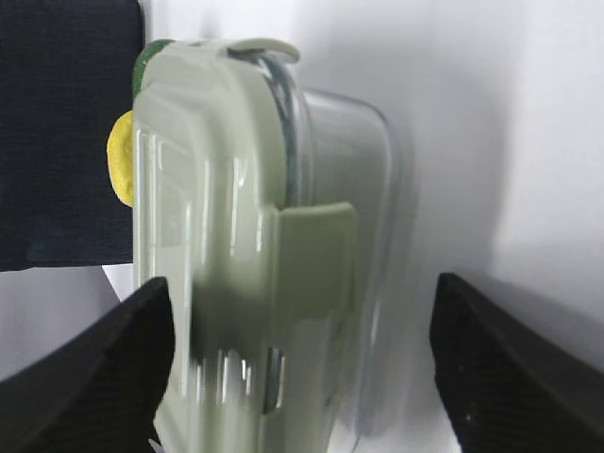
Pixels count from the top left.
What is the true 3D distance from the lunch box at (235, 237) to the spot at (237, 61)?
The real-world distance between the lunch box at (235, 237) and the spot at (237, 61) is approximately 4.2 cm.

What's the distance from my viewpoint to the spot at (209, 87)?
The spot at (209, 87) lies at roughly 11.6 cm from the camera.

Work out how far the spot at (294, 158) is from the spot at (209, 87).
The direct distance between the spot at (294, 158) and the spot at (209, 87) works out to 3.2 cm.

